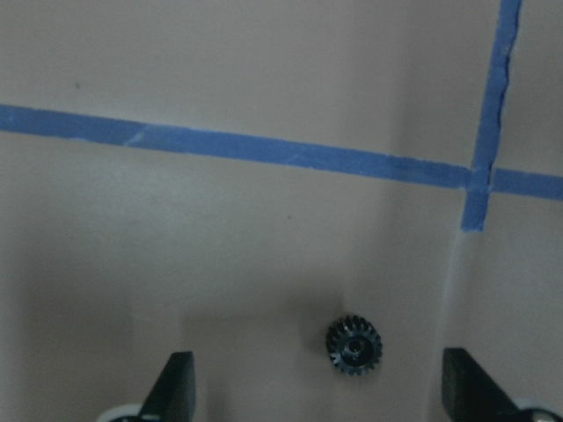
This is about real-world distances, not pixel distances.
The distance separating pixel (18,184) and pixel (422,350) is roughly 0.164 metres.
From the viewpoint of this photo, pixel (18,184) is 0.145 metres away.
The distance from the camera to pixel (422,350) is 0.161 metres.
The camera's distance to pixel (505,345) comes out to 0.164 metres.
The camera's distance to pixel (494,234) comes out to 0.159 metres.
In camera coordinates, pixel (187,74) has a depth of 0.145 metres.
The range from the camera to pixel (471,321) is 0.162 metres.
